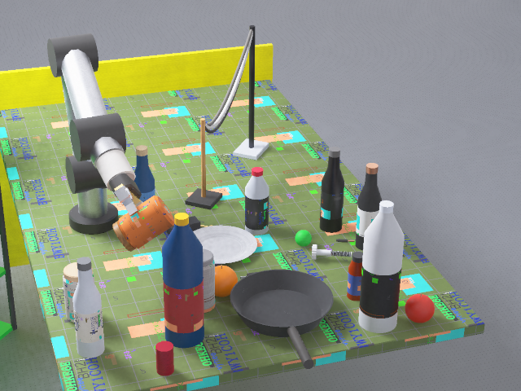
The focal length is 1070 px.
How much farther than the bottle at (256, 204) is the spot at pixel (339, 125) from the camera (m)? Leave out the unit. 2.11
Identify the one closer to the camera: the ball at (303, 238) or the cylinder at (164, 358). cylinder
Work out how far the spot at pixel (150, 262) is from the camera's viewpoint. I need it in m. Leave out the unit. 2.68
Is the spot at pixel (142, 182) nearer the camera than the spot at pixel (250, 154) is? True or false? True
